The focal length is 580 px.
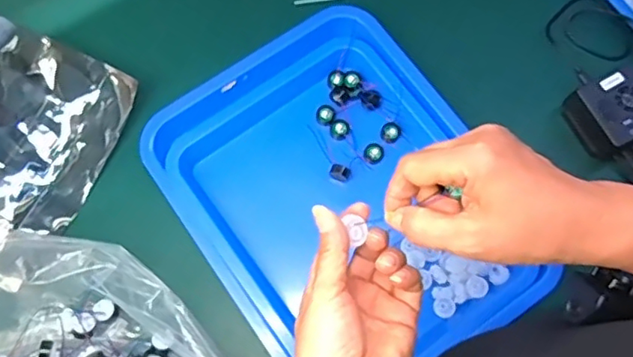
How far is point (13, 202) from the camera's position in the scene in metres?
0.594

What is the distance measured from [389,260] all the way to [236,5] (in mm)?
586

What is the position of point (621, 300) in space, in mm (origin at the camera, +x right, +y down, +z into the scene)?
(186, 74, 354)

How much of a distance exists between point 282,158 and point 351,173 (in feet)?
0.264

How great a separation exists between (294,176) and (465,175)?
32.6 centimetres

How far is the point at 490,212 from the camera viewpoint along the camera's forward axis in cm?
32.0

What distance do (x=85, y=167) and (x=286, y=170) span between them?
0.720 feet

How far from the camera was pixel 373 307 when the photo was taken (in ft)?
1.211

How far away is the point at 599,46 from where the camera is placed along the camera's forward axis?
68.3 centimetres

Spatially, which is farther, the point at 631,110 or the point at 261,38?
the point at 261,38

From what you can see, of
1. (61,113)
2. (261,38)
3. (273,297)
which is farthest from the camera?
(261,38)

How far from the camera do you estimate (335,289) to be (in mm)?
333

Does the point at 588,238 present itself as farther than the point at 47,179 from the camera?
No

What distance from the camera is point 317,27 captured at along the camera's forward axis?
65.4cm

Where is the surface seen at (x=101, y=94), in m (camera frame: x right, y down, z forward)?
(-0.236, -0.092, 0.631)

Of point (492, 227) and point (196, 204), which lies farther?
point (196, 204)

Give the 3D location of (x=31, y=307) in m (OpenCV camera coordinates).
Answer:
(-0.287, 0.130, 0.571)

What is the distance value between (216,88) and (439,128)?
244 mm

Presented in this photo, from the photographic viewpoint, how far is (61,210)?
2.018ft

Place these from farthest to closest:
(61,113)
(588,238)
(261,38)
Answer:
(261,38) > (61,113) > (588,238)

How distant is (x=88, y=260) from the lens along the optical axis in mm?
552

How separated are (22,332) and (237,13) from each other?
509 mm

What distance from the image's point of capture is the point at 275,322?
554 mm
